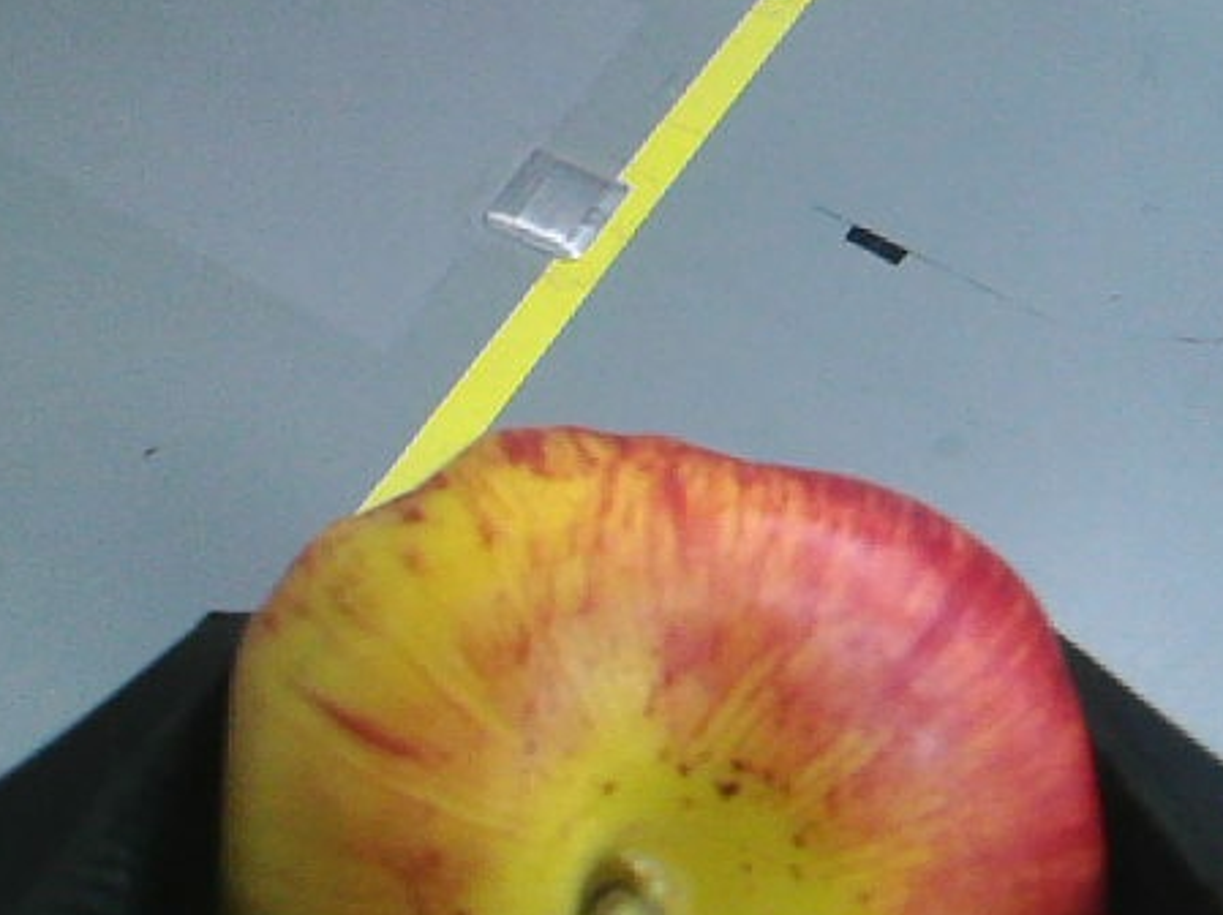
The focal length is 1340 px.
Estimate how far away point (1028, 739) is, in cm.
9.5
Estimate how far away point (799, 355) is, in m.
1.33
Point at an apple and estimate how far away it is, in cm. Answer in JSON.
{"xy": [663, 758], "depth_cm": 9.3}
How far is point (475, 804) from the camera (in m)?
0.09
